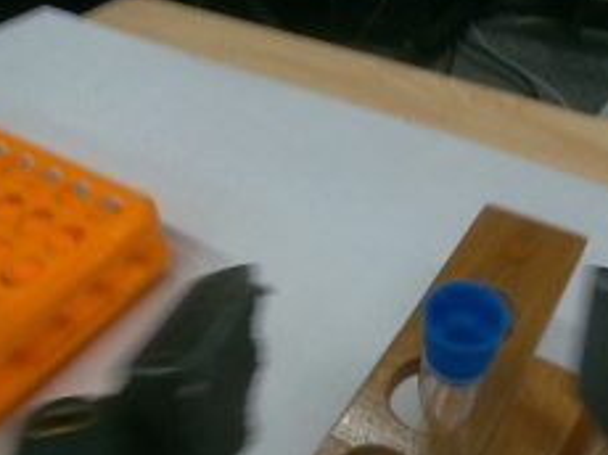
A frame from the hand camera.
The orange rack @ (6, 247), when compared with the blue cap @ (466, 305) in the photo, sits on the left.
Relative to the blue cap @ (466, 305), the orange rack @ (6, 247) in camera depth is farther.
